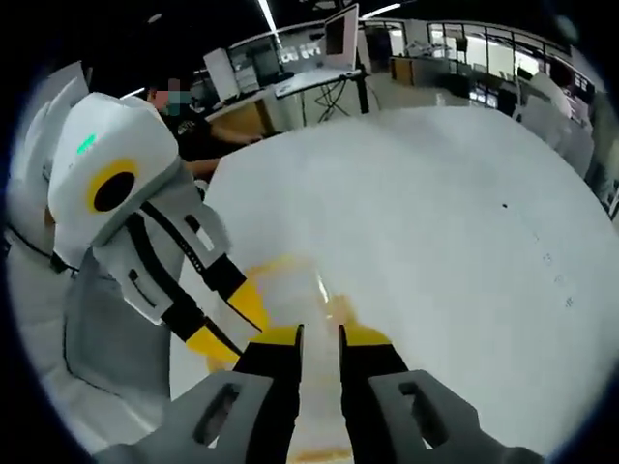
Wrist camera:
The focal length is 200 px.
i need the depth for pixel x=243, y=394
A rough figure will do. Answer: 0.05 m from the camera.
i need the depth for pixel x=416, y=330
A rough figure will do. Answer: 0.18 m from the camera.
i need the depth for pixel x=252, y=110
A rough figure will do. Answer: 1.53 m from the camera.
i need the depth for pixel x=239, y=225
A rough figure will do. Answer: 0.35 m from the camera.
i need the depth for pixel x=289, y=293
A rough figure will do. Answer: 0.25 m from the camera.
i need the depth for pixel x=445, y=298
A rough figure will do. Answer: 0.19 m from the camera.
